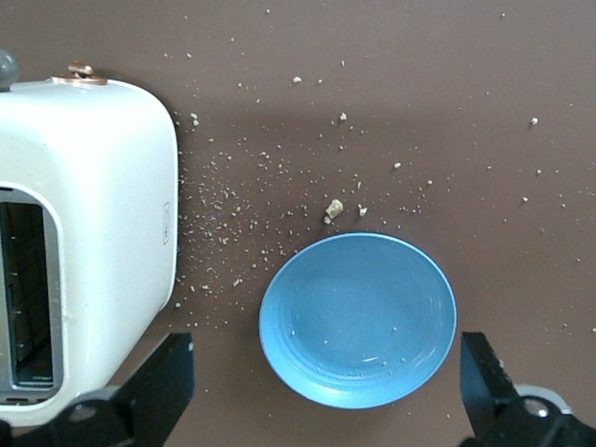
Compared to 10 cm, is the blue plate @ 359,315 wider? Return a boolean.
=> true
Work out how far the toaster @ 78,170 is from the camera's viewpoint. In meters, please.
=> Somewhere near 0.265 m.
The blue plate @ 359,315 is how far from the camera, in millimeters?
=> Estimated at 470 mm.
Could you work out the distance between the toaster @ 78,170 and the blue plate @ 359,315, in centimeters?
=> I'd say 30.4 cm.
